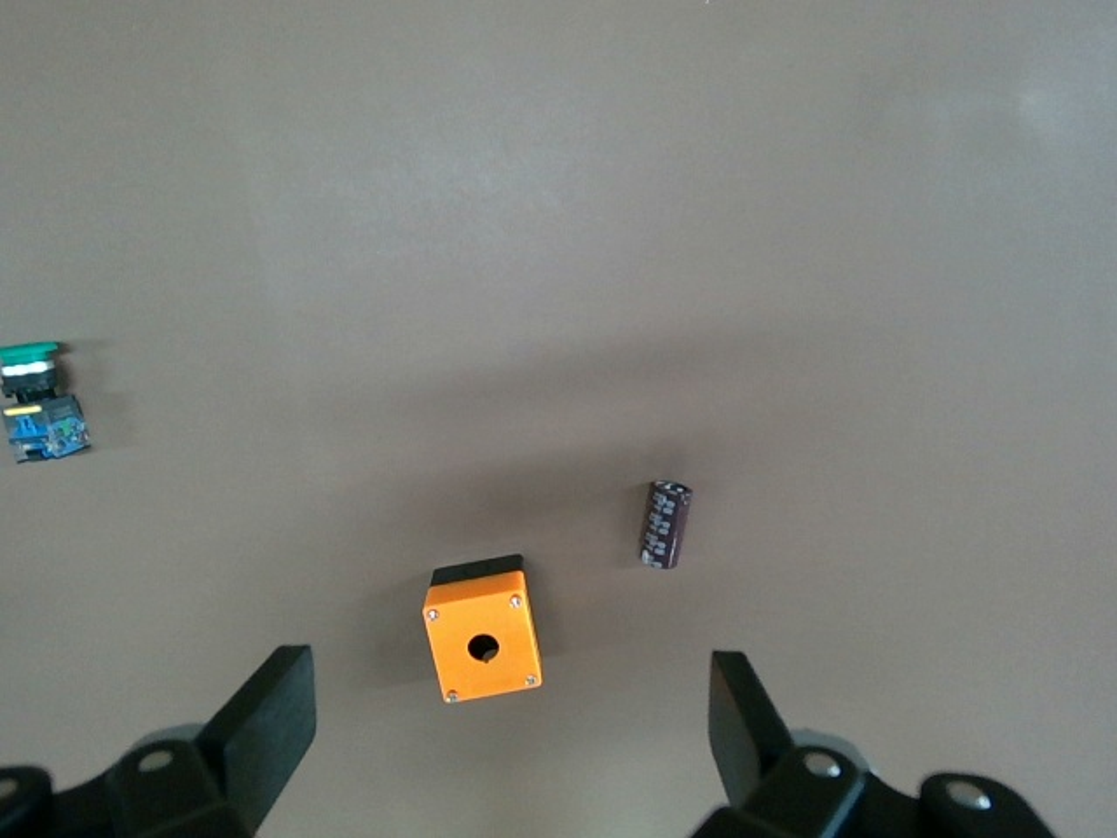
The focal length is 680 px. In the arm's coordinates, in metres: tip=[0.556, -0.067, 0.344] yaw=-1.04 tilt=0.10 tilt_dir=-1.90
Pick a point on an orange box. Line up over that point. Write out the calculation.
Orange box: pixel (479, 606)
Going straight down, the gripper lands at: (513, 415)
Error right in the picture ~ -0.027 m
Error up in the picture ~ -0.125 m
Picture right, in the arm's axes = (cos(yaw), sin(yaw)) = (cos(-1.04), sin(-1.04)) = (0.506, -0.862)
Picture up, in the arm's axes = (-sin(yaw), cos(yaw)) = (0.862, 0.506)
Move = error right * picture right + error up * picture up = -0.027 * (0.506, -0.862) + (-0.125) * (0.862, 0.506) = (-0.121, -0.040) m
New position = tip + move = (0.556, -0.067) + (-0.121, -0.040) = (0.435, -0.107) m
Distance to move = sqrt((-0.121)**2 + (-0.040)**2) = 0.127 m
Already lined up (within 0.02 m)? 0.127 >= 0.02, so no
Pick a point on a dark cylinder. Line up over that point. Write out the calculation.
Dark cylinder: pixel (669, 498)
Going straight down, the gripper lands at: (513, 415)
Error right in the picture ~ 0.114 m
Error up in the picture ~ -0.062 m
Picture right, in the arm's axes = (cos(yaw), sin(yaw)) = (cos(-1.04), sin(-1.04)) = (0.506, -0.862)
Picture up, in the arm's axes = (-sin(yaw), cos(yaw)) = (0.862, 0.506)
Move = error right * picture right + error up * picture up = 0.114 * (0.506, -0.862) + (-0.062) * (0.862, 0.506) = (0.004, -0.130) m
New position = tip + move = (0.556, -0.067) + (0.004, -0.130) = (0.560, -0.197) m
Distance to move = sqrt(0.004**2 + (-0.130)**2) = 0.130 m
Already lined up (within 0.02 m)? 0.130 >= 0.02, so no
